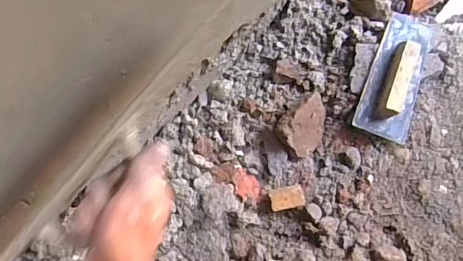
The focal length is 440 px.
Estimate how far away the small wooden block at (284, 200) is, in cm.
61.1
